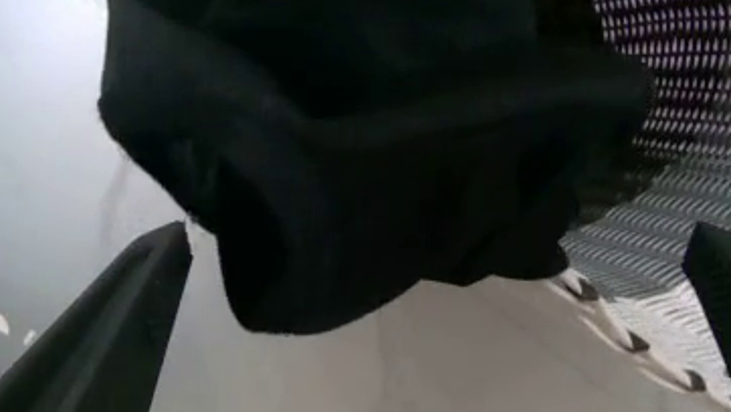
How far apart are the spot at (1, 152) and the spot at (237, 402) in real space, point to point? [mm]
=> Roughly 319mm.
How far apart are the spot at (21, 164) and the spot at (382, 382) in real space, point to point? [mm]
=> Roughly 410mm.
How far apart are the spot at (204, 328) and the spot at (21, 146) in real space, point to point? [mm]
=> Roughly 230mm.
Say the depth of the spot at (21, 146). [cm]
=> It's roughly 57.4cm from the lens.
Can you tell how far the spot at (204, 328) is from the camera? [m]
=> Around 0.641m.
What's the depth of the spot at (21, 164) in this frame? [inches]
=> The camera is 22.7in from the spot at (21, 164).
